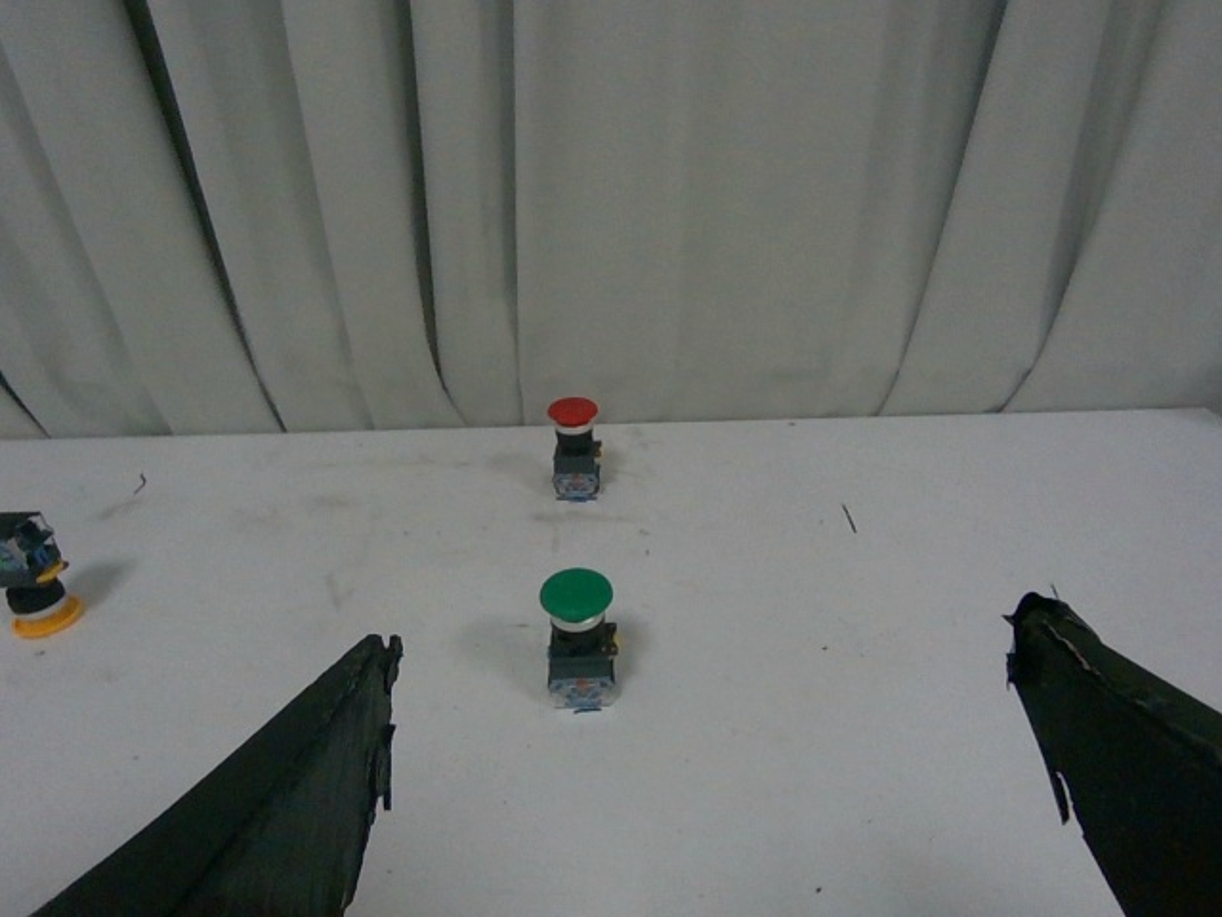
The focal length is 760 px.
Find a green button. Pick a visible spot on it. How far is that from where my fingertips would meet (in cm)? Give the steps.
Where the fingertips would meet: pixel (671, 638), depth ≈ 10.0 cm
Green button: pixel (575, 597), depth ≈ 39.1 cm
Ahead = object depth - fingertip depth = 39.1 - 10.0 = 29.1 cm
Right of the fingertips ≈ -2.7 cm
Down from the fingertips ≈ 4.4 cm
Distance = √(ahead² + right² + down²) = √(29.1² + (-2.7)² + 4.4²) = 29.6 cm
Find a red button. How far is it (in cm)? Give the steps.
Position in the image: (569, 411)
Edges: (548, 412), (596, 412)
Apparent span = 596 - 548 = 48 px
Real span ≈ 3.6 cm
Distance = focal length · real span / apparent span = 760 · 3.6 / 48 = 57.0 cm
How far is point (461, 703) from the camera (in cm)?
43.0
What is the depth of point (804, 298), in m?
0.63
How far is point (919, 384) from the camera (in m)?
0.69
